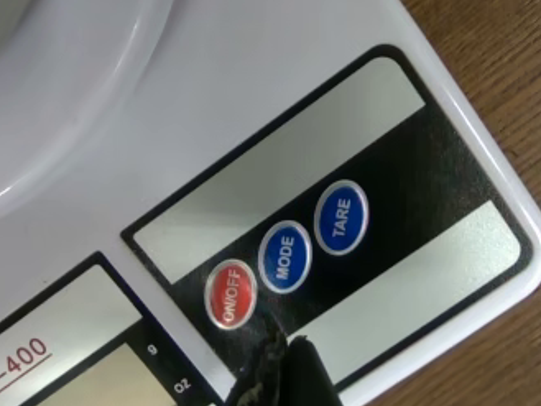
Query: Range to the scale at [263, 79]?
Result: 10.6 cm.
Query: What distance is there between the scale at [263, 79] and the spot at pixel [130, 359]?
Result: 6.7 cm.
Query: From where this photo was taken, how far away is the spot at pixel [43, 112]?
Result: 9.7 cm.
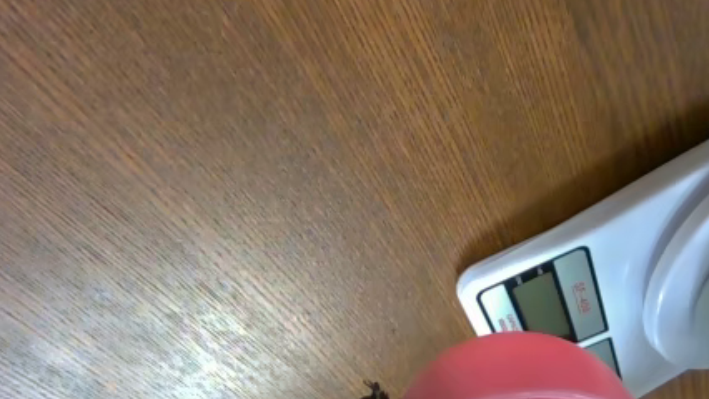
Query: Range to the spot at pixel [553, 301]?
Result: 25.1 cm.
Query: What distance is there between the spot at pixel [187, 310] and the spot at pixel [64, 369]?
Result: 5.5 cm.
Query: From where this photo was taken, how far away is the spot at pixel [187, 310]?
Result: 22.7 cm.
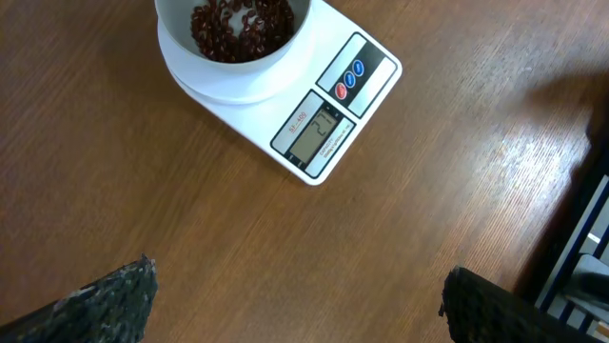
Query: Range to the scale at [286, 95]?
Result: 29.1 cm.
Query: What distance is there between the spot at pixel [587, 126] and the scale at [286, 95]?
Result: 32.0 cm.
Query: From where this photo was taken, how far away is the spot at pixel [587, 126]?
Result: 32.5 cm.
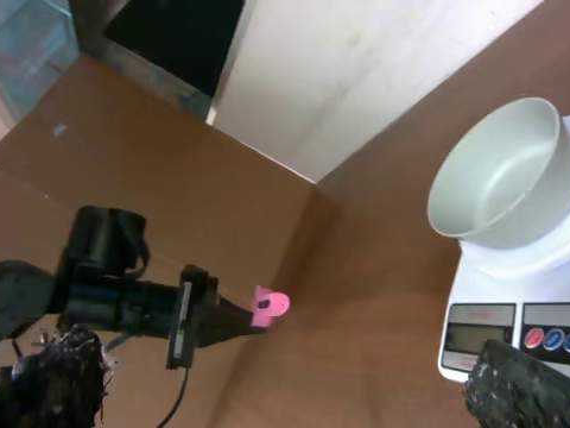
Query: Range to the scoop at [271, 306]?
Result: 41.3 cm.
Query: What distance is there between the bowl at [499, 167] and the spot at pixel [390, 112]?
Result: 50.4 cm.
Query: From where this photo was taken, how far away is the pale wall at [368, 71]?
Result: 74.4 cm.
